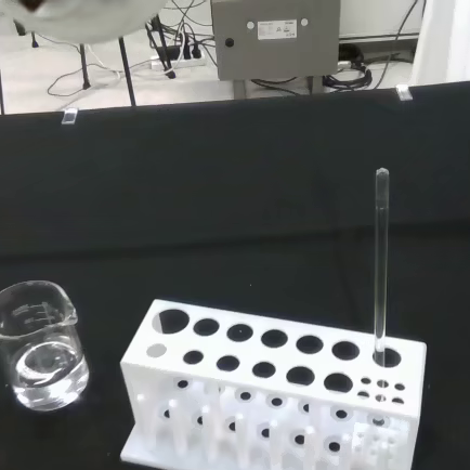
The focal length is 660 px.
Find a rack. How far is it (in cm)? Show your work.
Location: (271, 417)
Edges: (126, 384), (417, 432)
Apparent span = sqrt((417 - 126)^2 + (432 - 384)^2) = 295 px
Actual span ≈ 22.8 cm
Depth = focal length * actual span / apparent span = 660 * 22.8 / 295 = 51.0 cm
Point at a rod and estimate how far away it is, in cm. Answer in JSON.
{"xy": [379, 265], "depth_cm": 45.6}
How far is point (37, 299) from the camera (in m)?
0.577
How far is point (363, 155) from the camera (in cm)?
88.1
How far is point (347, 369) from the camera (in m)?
0.498
